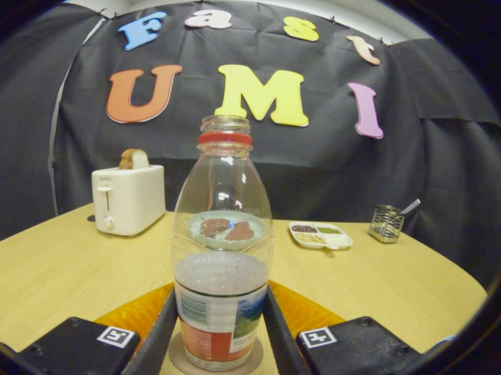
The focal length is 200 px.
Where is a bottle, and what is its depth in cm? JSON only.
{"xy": [222, 231], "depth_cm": 9.8}
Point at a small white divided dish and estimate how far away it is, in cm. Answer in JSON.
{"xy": [334, 241], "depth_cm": 41.9}
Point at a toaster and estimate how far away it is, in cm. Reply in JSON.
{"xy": [128, 190], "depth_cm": 38.6}
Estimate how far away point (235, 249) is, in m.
0.098
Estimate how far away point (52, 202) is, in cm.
65.1
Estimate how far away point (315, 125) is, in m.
0.644
